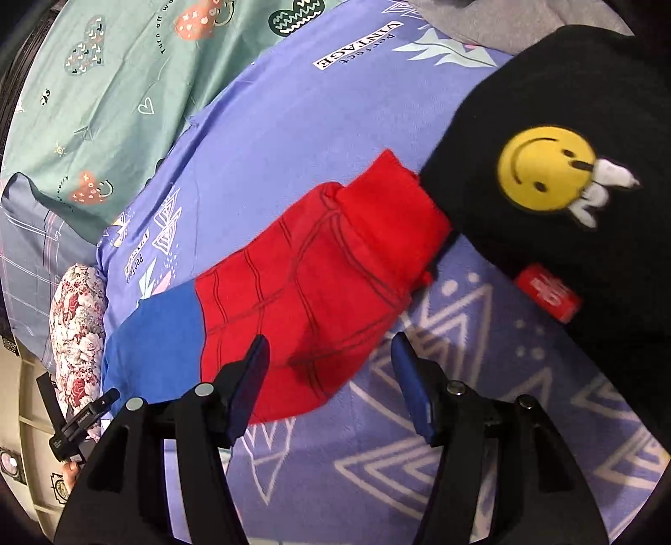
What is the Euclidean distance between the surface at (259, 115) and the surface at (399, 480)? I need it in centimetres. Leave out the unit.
45.2

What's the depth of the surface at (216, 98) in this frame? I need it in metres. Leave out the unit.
0.447

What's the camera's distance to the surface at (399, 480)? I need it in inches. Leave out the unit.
3.3

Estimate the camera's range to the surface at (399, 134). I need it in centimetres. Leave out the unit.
18.7

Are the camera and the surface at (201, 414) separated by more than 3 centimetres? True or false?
true

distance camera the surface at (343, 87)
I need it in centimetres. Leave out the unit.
26.8

